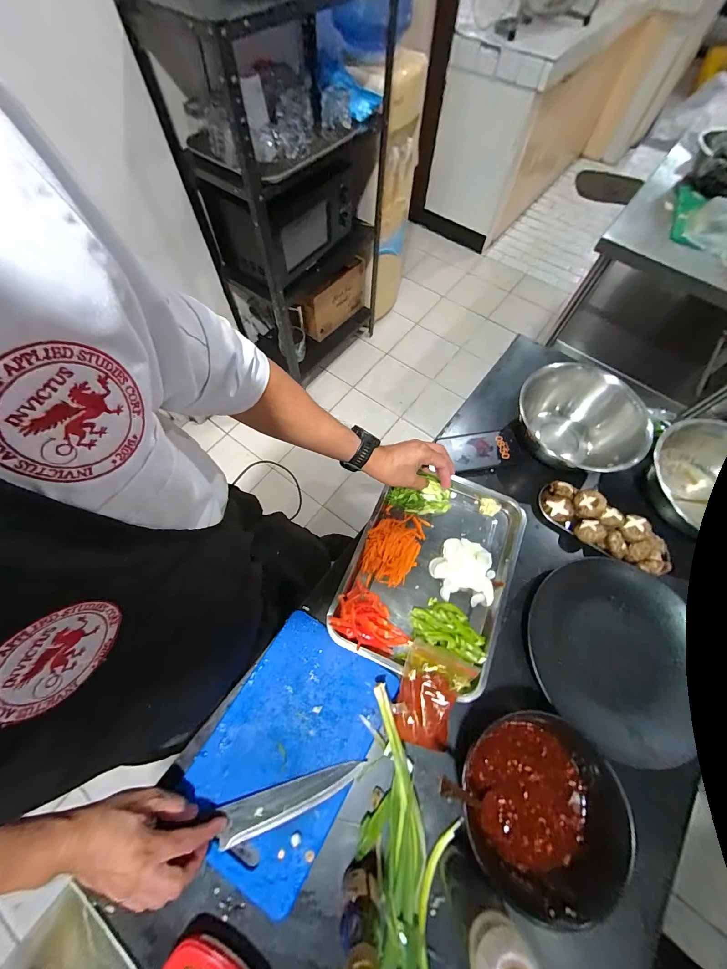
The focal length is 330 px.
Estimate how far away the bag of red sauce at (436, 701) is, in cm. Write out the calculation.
Edge pixels: (445, 651), (417, 746)
Actual size parallel to the image plane ≈ 14.0 cm
Size in pixels = √((445 − 417)² + (746 − 651)²) = 99 px
Distance from the camera = focal length × actual size / size in pixels = 330 × 14.0 / 99 = 46.7 cm
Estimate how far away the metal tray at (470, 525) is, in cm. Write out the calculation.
Edge pixels: (480, 485), (394, 674)
Actual size parallel to the image plane ≈ 35.1 cm
Size in pixels = √((480 − 394)² + (674 − 485)²) = 208 px
Distance from the camera = focal length × actual size / size in pixels = 330 × 35.1 / 208 = 55.7 cm
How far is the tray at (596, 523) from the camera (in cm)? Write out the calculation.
Edge pixels: (541, 489), (671, 566)
Actual size parallel to the image plane ≈ 26.3 cm
Size in pixels = √((671 − 541)² + (566 − 489)²) = 151 px
Distance from the camera = focal length × actual size / size in pixels = 330 × 26.3 / 151 = 57.5 cm
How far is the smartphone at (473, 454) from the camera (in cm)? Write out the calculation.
Edge pixels: (449, 456), (518, 446)
Actual size parallel to the image plane ≈ 13.9 cm
Size in pixels = √((518 − 449)² + (456 − 446)²) = 70 px
Distance from the camera = focal length × actual size / size in pixels = 330 × 13.9 / 70 = 65.5 cm
